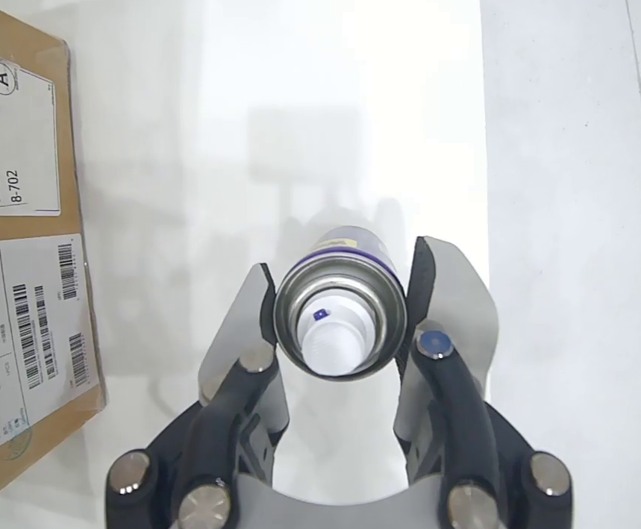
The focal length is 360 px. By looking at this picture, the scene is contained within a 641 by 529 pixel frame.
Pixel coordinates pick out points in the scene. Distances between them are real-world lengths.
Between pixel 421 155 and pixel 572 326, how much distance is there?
0.699 metres

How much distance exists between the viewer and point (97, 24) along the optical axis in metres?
0.210

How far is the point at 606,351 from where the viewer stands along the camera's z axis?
684 millimetres

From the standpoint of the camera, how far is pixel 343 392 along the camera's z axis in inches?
8.91

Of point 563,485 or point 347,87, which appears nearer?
point 563,485

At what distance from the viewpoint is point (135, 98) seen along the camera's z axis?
215 mm

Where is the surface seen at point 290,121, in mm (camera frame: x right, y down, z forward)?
(-18, -80, 202)

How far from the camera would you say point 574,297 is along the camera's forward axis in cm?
67.6

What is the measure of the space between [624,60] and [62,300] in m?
0.895

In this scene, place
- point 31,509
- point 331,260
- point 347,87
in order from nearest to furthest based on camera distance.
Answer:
point 331,260, point 347,87, point 31,509

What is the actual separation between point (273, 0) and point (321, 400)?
23.6cm

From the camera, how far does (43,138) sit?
20.8 cm

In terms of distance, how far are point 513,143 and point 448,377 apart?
0.710 metres

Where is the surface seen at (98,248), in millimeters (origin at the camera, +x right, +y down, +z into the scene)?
(-141, -10, 238)

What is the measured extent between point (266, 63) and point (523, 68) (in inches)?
24.93

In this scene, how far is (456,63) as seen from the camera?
0.180 m

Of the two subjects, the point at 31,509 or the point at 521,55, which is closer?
the point at 31,509

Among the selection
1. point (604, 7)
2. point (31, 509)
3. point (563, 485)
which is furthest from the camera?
point (604, 7)

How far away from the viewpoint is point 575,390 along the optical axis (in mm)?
710

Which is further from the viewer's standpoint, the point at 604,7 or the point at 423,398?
the point at 604,7

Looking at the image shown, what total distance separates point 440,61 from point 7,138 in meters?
0.228

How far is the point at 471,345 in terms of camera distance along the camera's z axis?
0.083 m

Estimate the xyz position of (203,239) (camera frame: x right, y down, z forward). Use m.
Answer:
(-0.072, -0.015, 0.225)
